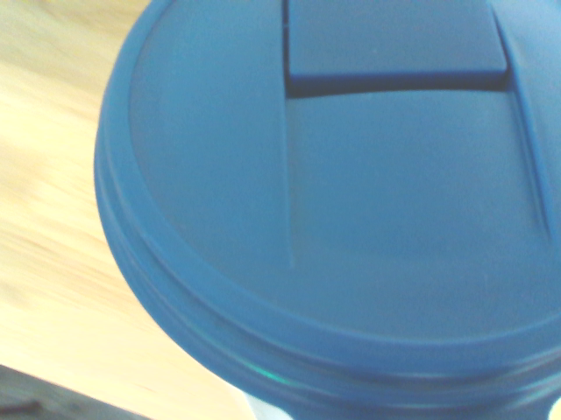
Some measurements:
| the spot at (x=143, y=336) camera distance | 35.8 centimetres |
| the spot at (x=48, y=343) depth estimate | 35.5 centimetres |
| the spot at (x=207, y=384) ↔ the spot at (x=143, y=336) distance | 5.4 centimetres |
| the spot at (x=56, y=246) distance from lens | 37.1 centimetres |
